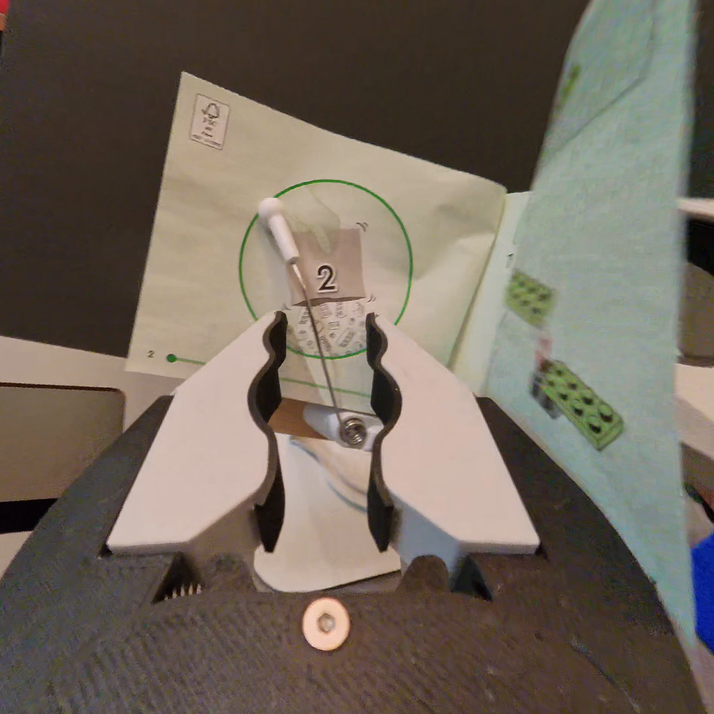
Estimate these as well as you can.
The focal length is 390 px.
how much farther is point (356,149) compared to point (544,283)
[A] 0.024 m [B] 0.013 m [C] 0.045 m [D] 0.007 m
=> C
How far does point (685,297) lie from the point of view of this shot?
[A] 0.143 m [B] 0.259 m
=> A
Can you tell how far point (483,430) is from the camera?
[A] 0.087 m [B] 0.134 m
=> A
